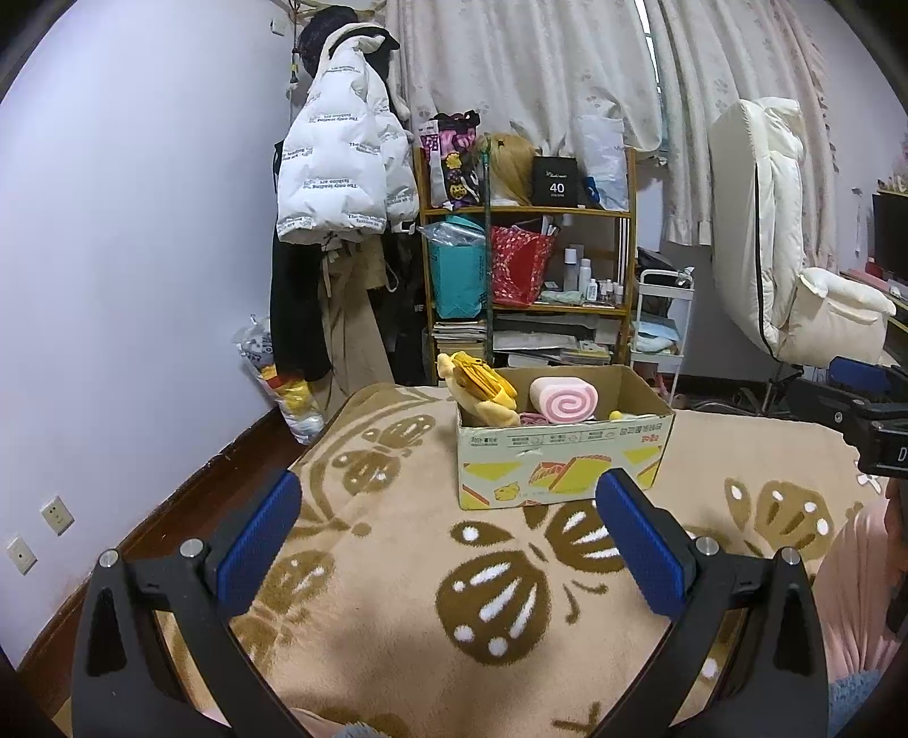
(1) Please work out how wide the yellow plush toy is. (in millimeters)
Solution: Approx. 48 mm
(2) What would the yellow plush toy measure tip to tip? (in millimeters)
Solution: Approx. 110 mm
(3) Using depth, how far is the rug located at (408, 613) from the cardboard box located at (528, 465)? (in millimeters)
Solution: Approx. 188 mm
